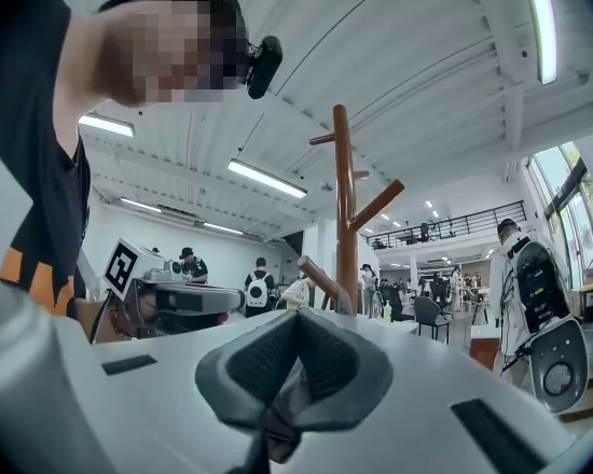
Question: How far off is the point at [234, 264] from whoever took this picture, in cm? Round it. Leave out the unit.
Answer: 403

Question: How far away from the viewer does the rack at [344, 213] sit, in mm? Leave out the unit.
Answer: 246

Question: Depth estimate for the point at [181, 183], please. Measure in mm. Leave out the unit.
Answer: 2810

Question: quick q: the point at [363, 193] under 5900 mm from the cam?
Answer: yes

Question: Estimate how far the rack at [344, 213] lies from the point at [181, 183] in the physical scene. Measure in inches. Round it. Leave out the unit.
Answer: 144

